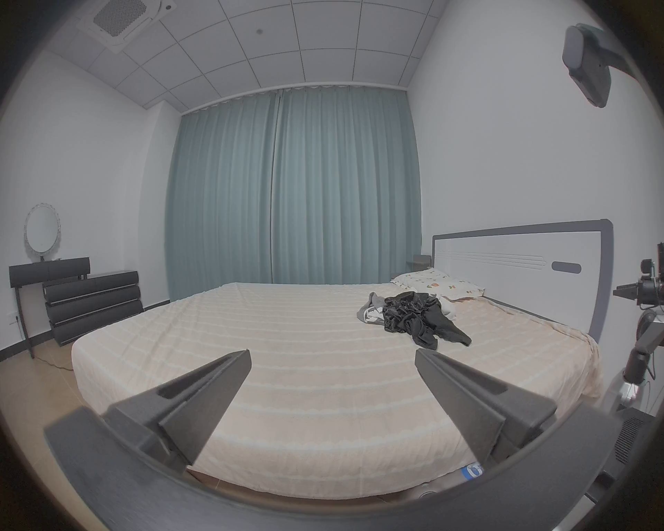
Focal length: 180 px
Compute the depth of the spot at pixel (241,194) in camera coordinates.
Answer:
188.1 cm
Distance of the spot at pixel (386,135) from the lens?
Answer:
180.7 cm
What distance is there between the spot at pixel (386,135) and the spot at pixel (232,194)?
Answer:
196.1 cm
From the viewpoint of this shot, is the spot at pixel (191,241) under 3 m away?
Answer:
yep
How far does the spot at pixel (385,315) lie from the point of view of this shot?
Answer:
68.6 cm
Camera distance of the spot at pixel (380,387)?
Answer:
37.1 cm
